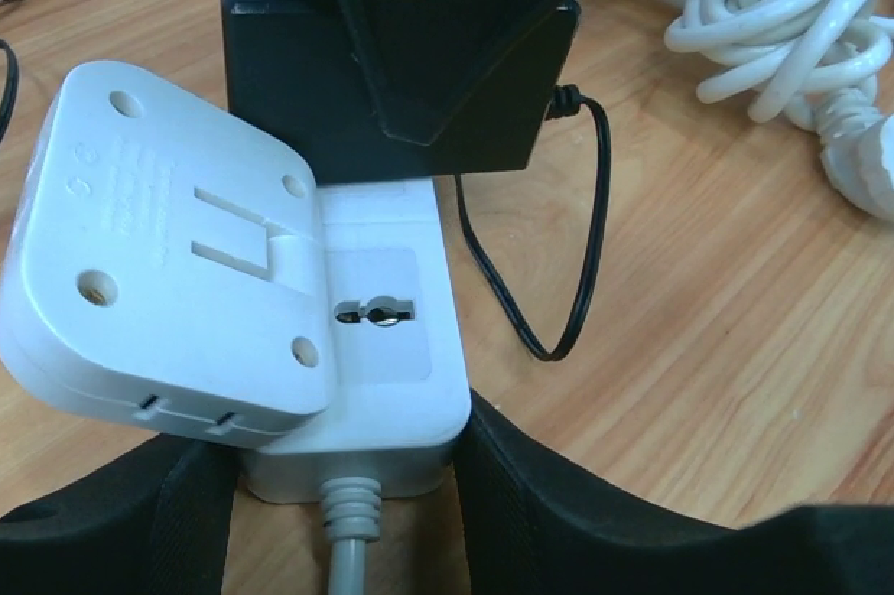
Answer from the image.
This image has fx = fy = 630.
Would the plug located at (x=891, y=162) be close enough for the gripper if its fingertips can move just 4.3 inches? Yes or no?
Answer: no
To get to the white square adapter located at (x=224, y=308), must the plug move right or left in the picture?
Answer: left
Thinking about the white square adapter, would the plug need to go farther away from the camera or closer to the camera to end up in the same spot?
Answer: closer
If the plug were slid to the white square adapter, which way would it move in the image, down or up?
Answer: down
